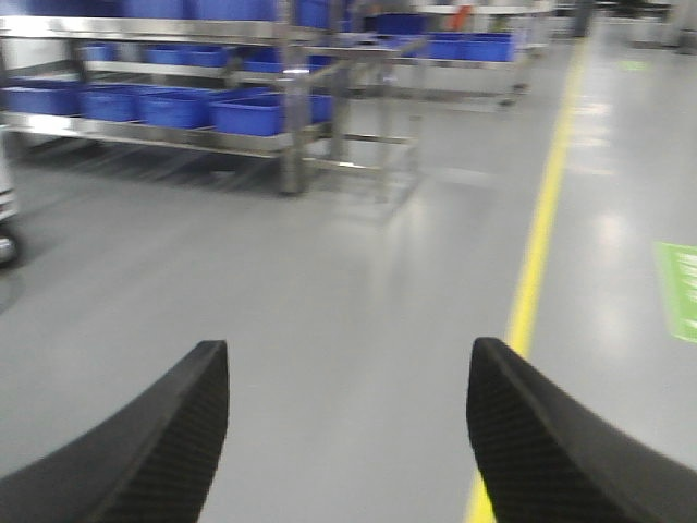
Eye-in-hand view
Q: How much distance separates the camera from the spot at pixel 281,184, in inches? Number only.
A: 126.7
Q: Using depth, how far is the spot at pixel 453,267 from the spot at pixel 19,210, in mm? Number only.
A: 2321
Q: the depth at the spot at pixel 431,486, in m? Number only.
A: 1.318
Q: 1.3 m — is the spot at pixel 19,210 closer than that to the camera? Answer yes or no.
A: no
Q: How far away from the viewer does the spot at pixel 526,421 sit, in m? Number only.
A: 0.088
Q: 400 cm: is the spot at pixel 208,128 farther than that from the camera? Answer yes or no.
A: no
